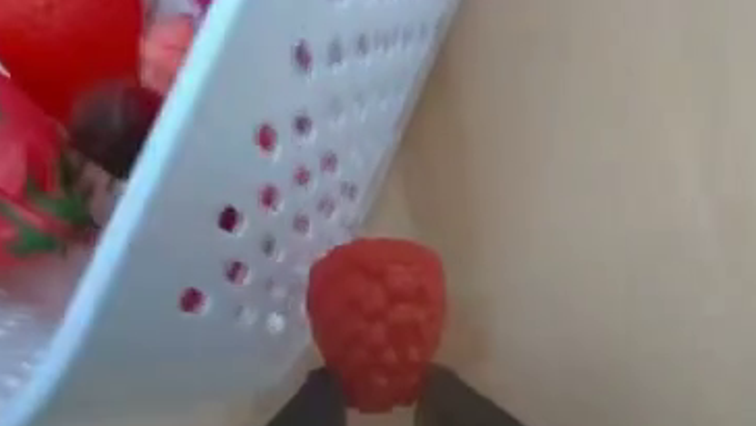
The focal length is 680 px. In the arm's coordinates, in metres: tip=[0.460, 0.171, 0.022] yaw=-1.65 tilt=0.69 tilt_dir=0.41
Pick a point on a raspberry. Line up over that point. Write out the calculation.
Raspberry: pixel (376, 321)
Where the gripper would land: (385, 389)
Error right in the picture ≈ 0.003 m
Error up in the picture ≈ 0.009 m
Picture right, in the arm's axes = (cos(yaw), sin(yaw)) = (cos(-1.65), sin(-1.65)) = (-0.079, -0.997)
Picture up, in the arm's axes = (-sin(yaw), cos(yaw)) = (0.997, -0.079)
Move = error right · picture right + error up · picture up = 0.003 · (-0.079, -0.997) + 0.009 · (0.997, -0.079) = (0.009, -0.004) m
Goal = tip + move = (0.460, 0.171) + (0.009, -0.004) = (0.469, 0.167) m
Length of the move = √(0.009² + (-0.004)²) = 0.010 m
Lined up before the move (within 0.02 m)? 0.010 < 0.02, so yes
